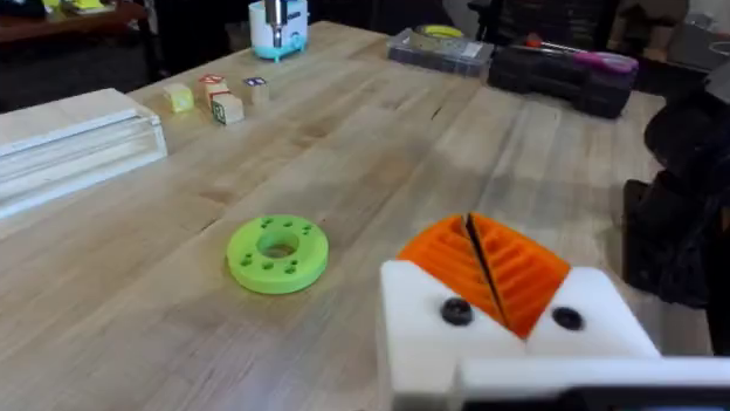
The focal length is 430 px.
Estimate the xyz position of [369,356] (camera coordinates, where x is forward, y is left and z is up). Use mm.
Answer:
(319, -3, -113)

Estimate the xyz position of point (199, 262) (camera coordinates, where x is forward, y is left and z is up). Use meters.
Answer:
(0.382, 0.148, -0.051)

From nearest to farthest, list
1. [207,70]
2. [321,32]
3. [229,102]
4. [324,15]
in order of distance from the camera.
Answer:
[229,102], [207,70], [321,32], [324,15]

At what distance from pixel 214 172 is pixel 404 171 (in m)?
0.227

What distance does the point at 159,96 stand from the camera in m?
0.644

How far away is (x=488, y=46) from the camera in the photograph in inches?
34.21

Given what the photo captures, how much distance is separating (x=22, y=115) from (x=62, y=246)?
0.603 ft

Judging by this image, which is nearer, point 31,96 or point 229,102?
point 229,102

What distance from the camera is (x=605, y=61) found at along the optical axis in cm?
72.3

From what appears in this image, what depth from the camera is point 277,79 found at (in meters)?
0.735

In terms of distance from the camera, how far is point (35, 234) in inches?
15.51

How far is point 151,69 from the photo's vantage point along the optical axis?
2589 mm

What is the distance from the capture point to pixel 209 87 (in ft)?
2.003

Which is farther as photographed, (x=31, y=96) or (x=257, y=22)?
(x=31, y=96)

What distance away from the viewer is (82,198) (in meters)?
0.441

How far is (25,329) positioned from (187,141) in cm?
29.2

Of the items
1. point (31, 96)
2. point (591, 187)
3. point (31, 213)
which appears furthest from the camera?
point (31, 96)

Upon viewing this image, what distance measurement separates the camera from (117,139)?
0.483 metres

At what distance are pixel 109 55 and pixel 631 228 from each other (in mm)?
3390

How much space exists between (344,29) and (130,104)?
0.635 metres

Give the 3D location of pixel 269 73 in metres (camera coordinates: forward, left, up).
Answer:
(0.751, 0.168, 0.233)

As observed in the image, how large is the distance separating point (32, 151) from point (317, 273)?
12.68 inches

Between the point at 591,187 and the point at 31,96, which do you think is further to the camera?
the point at 31,96
